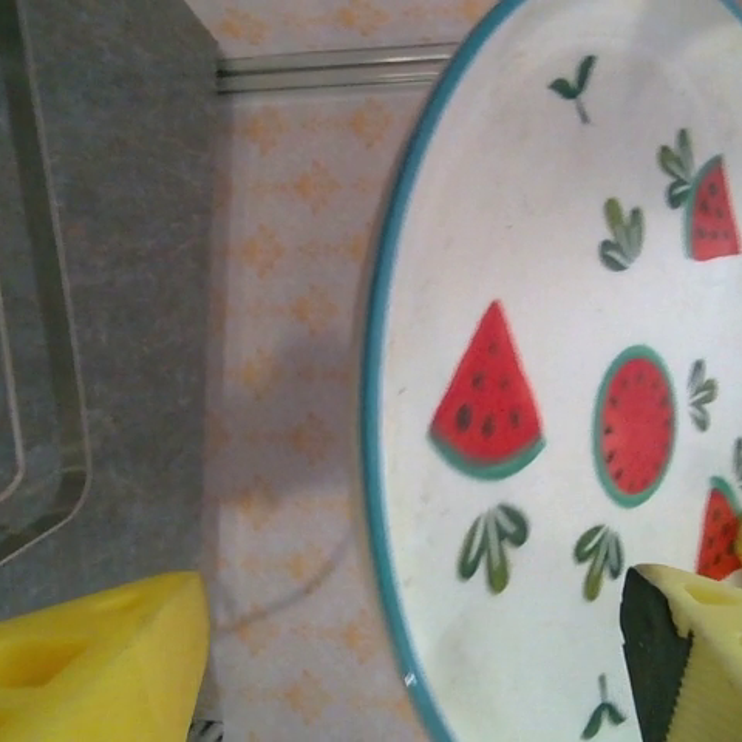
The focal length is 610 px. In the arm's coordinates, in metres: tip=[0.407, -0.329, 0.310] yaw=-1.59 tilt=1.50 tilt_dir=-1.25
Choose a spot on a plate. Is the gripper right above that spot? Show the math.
Plate: pixel (544, 309)
Where the gripper would land: (387, 596)
Error right in the picture ≈ 0.041 m
Error up in the picture ≈ 0.043 m
Picture right, in the arm's axes = (cos(yaw), sin(yaw)) = (cos(-1.59), sin(-1.59)) = (-0.019, -1.000)
Picture up, in the arm's axes = (-sin(yaw), cos(yaw)) = (1.000, -0.019)
Move = error right × picture right + error up × picture up = 0.041 × (-0.019, -1.000) + 0.043 × (1.000, -0.019) = (0.042, -0.042) m
Target = tip + move = (0.407, -0.329) + (0.042, -0.042) = (0.449, -0.371) m
Length of the move = √(0.042² + (-0.042)²) = 0.059 m
Lined up (within 0.02 m)? 0.059 ≥ 0.02, so no
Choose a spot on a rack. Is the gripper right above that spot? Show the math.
Rack: pixel (3, 387)
Where the gripper would land: (387, 596)
Error right in the picture ≈ 0.250 m (measured parallel to the ground, though from here the point appears left of the landing spot)
Error up in the picture ≈ -0.002 m
Picture right, in the arm's axes = (cos(yaw), sin(yaw)) = (cos(-1.59), sin(-1.59)) = (-0.019, -1.000)
Picture up, in the arm's axes = (-sin(yaw), cos(yaw)) = (1.000, -0.019)
Move = error right × picture right + error up × picture up = 0.250 × (-0.019, -1.000) + (-0.002) × (1.000, -0.019) = (-0.007, -0.250) m
Target = tip + move = (0.407, -0.329) + (-0.007, -0.250) = (0.400, -0.579) m
Length of the move = √((-0.007)² + (-0.250)²) = 0.250 m
Lined up (within 0.02 m)? 0.250 ≥ 0.02, so no
